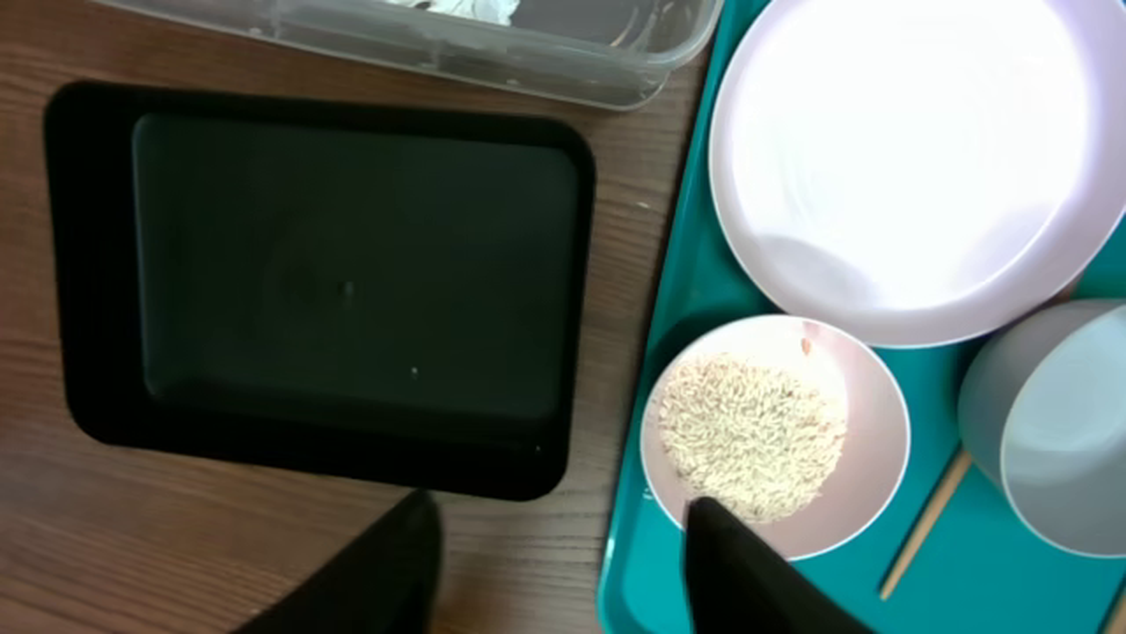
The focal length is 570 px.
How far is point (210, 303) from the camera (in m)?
0.326
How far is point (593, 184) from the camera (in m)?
0.270
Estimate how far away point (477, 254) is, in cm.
30.6
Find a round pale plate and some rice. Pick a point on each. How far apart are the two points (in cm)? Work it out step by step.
Round pale plate: at (917, 159), depth ~ 27.3 cm
Rice: at (748, 416), depth ~ 29.3 cm
Difference in the image plane ~ 14.8 cm
Depth difference = 29.3 - 27.3 = 2.0 cm
Straight-line distance = sqrt(difference in the image plane**2 + depth difference**2) = sqrt(14.8**2 + 2.0**2) = 14.9 cm
